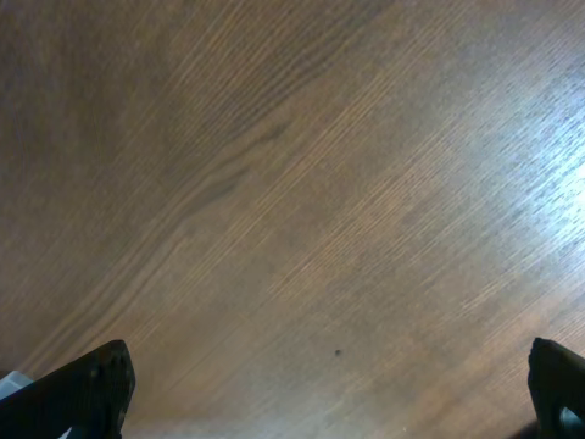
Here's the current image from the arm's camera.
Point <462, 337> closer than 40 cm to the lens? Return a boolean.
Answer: True
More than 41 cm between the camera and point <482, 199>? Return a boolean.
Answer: False
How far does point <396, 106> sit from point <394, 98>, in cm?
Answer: 0.5
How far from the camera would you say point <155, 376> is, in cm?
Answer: 33.2
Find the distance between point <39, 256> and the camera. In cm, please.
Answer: 30.4
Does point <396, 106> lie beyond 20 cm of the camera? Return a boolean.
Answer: True
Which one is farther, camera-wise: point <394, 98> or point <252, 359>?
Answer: point <252, 359>
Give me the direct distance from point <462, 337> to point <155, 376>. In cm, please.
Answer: 24.7
